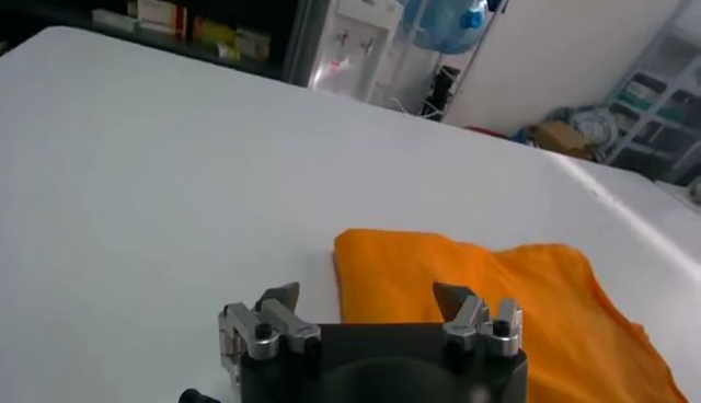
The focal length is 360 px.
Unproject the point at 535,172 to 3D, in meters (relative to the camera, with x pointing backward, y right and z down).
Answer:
(-0.634, 0.321, -0.057)

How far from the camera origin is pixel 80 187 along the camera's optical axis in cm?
26.4

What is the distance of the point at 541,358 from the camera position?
0.279 m

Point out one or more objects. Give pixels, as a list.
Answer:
- shirt (493, 296)

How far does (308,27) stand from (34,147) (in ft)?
4.502

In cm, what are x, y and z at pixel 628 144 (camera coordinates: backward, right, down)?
(-231.6, 178.5, -39.6)

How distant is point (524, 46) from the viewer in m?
2.040

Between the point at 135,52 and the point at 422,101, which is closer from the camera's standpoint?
the point at 135,52

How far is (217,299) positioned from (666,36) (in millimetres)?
3019

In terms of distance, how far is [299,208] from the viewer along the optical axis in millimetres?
333

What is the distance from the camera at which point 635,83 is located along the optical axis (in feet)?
7.578

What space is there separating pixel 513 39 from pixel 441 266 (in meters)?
2.126

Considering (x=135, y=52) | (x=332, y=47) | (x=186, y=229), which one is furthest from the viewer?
(x=332, y=47)

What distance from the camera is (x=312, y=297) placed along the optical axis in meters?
0.258

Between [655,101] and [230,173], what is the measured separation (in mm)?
2709

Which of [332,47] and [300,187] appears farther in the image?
[332,47]

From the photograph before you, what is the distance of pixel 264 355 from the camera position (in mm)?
150

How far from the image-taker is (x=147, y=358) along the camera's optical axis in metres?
0.190
